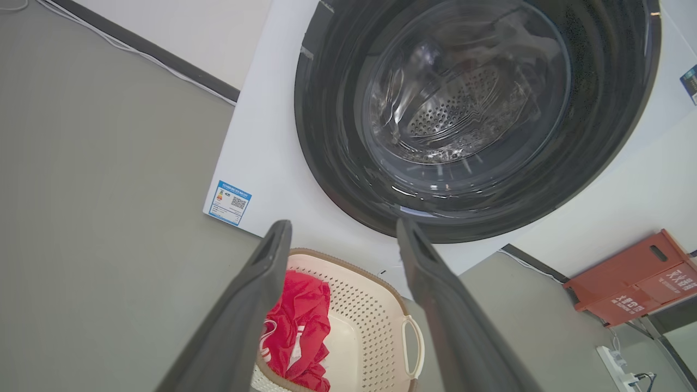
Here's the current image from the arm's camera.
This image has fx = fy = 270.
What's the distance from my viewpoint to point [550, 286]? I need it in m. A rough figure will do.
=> 1.32 m
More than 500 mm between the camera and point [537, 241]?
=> Yes
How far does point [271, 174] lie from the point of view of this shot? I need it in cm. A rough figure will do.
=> 50 cm
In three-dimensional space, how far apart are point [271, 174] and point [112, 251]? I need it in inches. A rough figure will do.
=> 12 in
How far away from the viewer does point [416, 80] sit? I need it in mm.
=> 417 mm
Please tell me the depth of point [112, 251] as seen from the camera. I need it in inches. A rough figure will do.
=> 18 in
